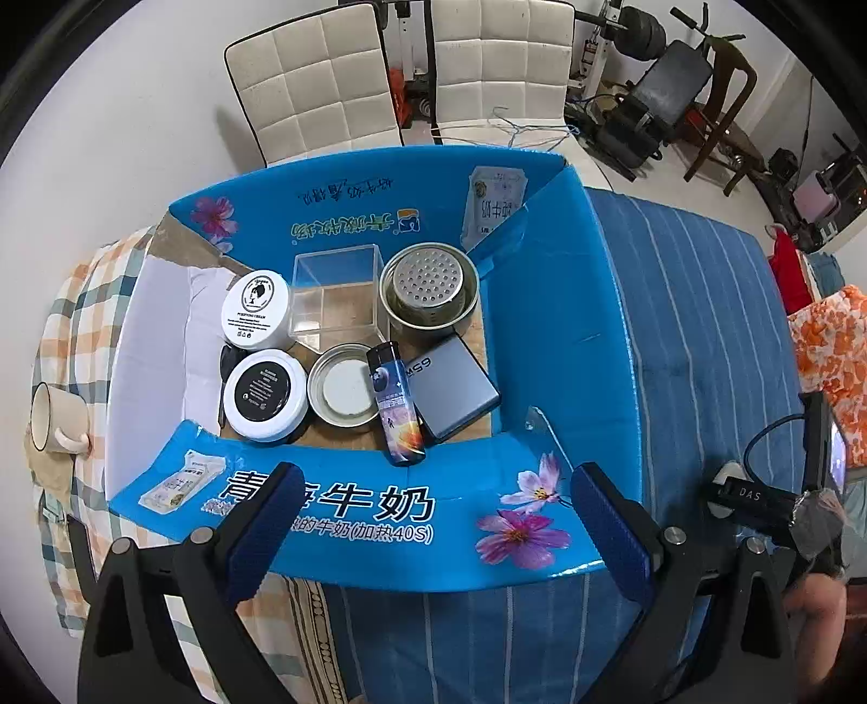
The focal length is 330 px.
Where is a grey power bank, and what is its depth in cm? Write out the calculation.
Pixel: (455, 390)
Edge pixels: (425, 353), (469, 425)
Size in the image = sqrt((469 - 425)^2 + (425 - 353)^2) = 84 px
Physical size: about 5.8 cm
Depth = focal length * physical size / size in the image = 330 * 5.8 / 84 = 22.8 cm
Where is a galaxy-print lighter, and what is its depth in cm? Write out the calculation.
Pixel: (399, 404)
Edge pixels: (379, 344), (412, 464)
Size in the image = sqrt((412 - 379)^2 + (464 - 344)^2) = 124 px
Physical size: about 8.3 cm
Depth = focal length * physical size / size in the image = 330 * 8.3 / 124 = 22.1 cm
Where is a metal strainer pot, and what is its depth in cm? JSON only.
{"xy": [429, 290], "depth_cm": 21.5}
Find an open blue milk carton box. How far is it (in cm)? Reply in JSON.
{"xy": [564, 336], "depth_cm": 19.0}
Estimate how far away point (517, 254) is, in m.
0.234
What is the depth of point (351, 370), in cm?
24.2
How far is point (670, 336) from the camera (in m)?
0.266
